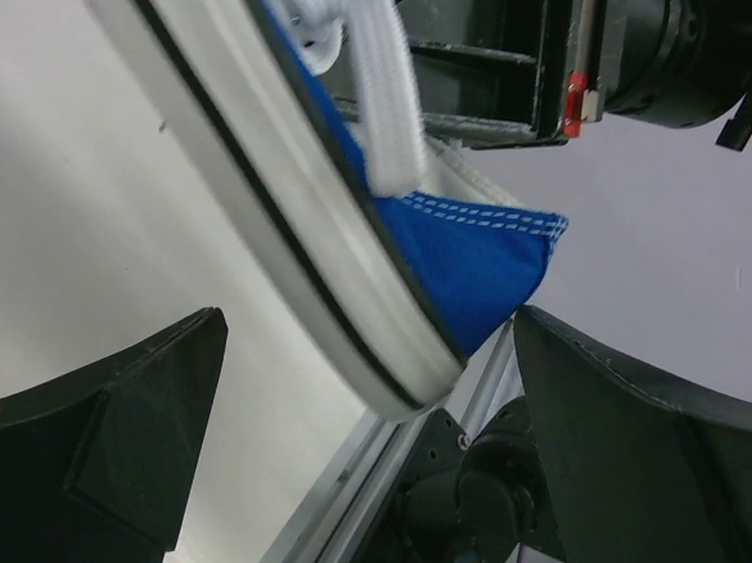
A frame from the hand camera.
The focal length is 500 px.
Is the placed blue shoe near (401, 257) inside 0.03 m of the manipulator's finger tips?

no

